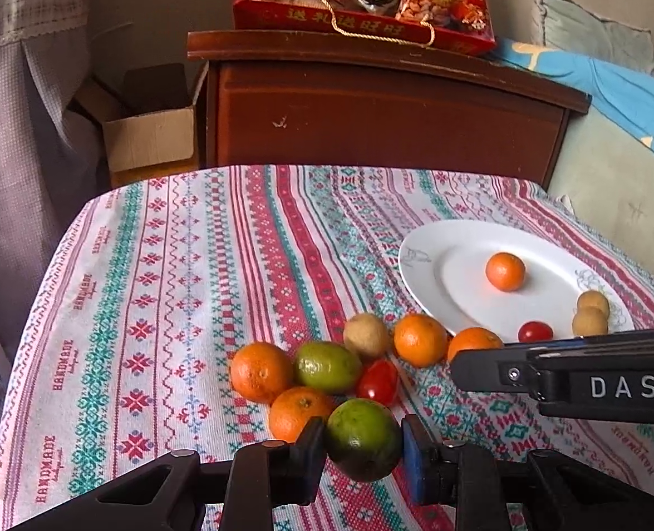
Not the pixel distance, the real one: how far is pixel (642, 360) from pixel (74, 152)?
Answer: 560 mm
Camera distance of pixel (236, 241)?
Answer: 341 mm
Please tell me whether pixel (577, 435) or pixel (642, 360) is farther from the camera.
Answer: pixel (577, 435)
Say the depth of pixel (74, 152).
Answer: 439 mm
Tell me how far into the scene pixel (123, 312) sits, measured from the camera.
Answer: 251 mm
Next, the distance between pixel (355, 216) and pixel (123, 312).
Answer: 225 mm
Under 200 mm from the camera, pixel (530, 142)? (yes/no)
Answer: no
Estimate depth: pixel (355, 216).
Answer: 389 mm
